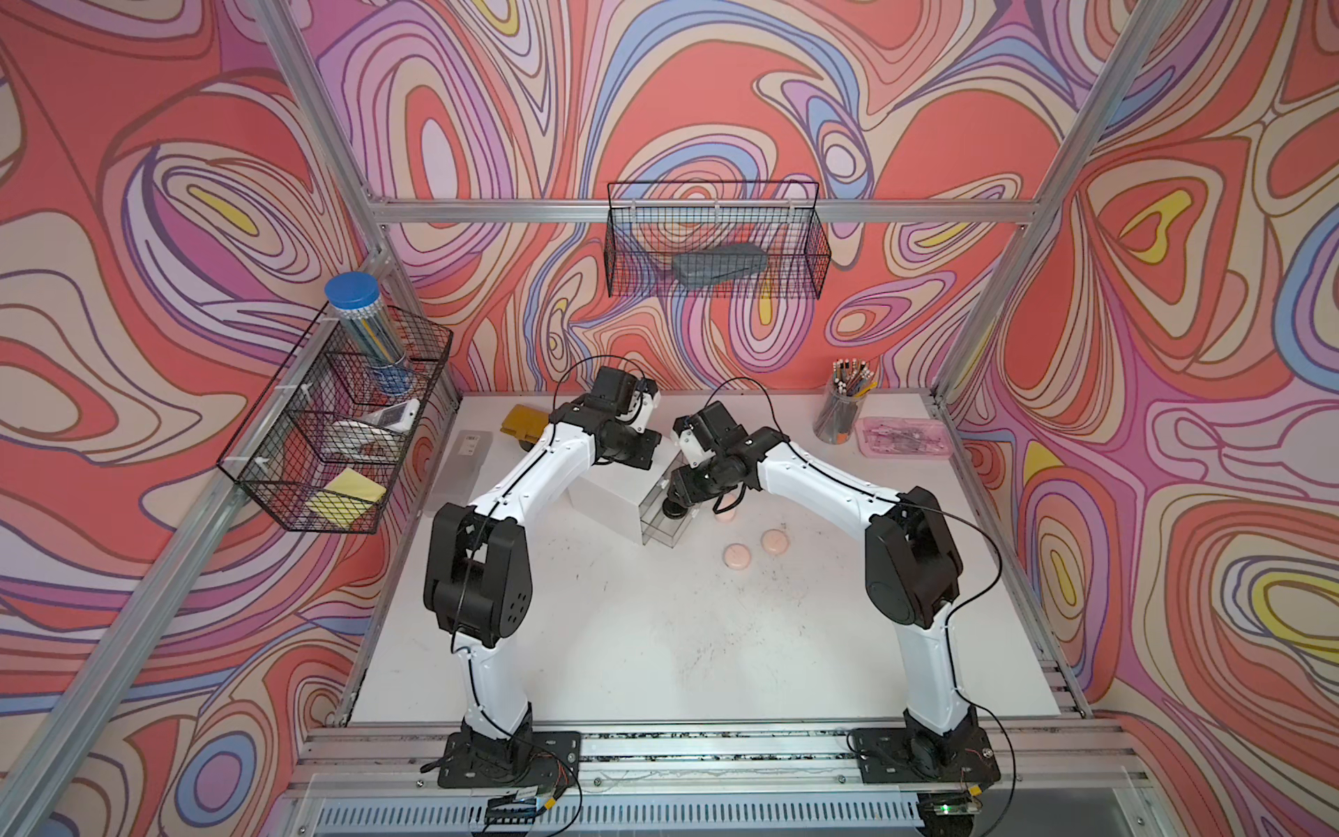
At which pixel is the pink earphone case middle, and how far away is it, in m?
(775, 541), 0.956 m
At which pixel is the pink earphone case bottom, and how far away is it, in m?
(736, 556), 0.942 m
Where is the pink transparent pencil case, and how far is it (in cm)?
(884, 437), 113.6 cm
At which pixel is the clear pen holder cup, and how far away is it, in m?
(840, 413), 1.084 m
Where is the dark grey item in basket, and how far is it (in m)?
(730, 259), 0.895 m
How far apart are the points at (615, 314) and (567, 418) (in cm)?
50.1
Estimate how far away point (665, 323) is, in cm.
112.4
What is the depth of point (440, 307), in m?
1.073
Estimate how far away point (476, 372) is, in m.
1.216
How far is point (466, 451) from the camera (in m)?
1.086
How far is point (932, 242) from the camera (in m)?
0.991
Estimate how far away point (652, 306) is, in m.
1.090
